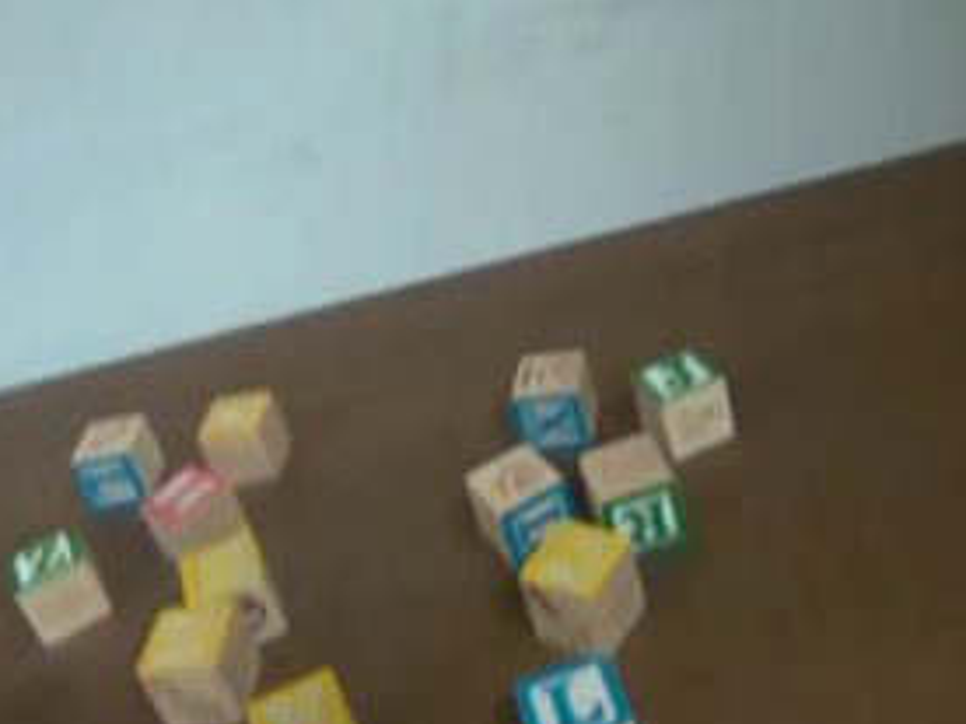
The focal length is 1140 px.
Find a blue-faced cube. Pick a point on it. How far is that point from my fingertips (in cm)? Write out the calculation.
Where the fingertips would meet: at (477, 643), depth ≈ 9.5 cm
Blue-faced cube: at (516, 491), depth ≈ 44.8 cm
Forward = object depth − fingertip depth = 44.8 − 9.5 = 35.3 cm
Right of the fingertips ≈ 1.5 cm
Down from the fingertips ≈ 6.9 cm
Distance = √(forward² + right² + down²) = √(35.3² + 1.5² + 6.9²) = 36.0 cm
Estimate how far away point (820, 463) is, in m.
0.460
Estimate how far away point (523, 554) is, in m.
0.445
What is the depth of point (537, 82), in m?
0.650
